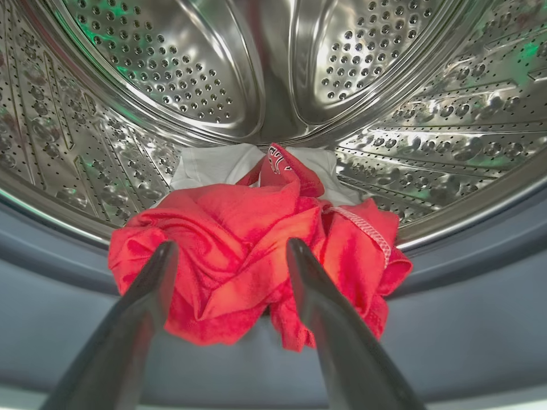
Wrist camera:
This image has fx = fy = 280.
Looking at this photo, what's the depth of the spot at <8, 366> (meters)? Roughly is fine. 0.10m
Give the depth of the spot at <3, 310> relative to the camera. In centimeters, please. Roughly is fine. 11cm
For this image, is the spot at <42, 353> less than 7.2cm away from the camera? nope
